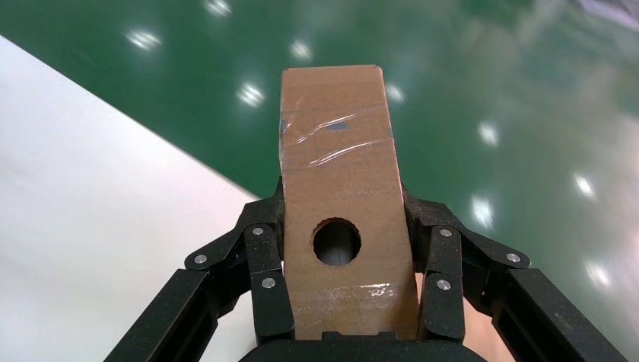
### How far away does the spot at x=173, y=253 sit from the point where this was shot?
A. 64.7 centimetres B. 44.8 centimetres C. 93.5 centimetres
A

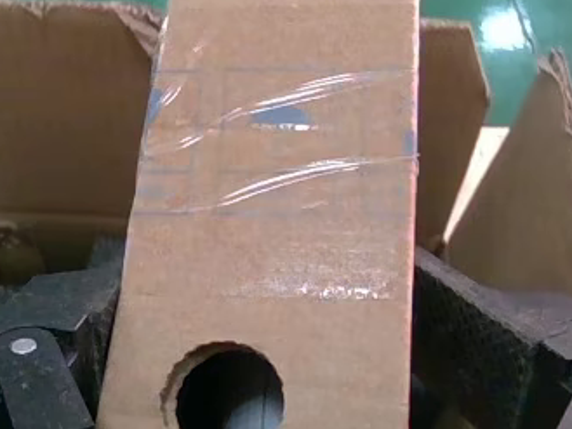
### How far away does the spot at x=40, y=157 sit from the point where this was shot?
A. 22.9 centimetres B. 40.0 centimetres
B

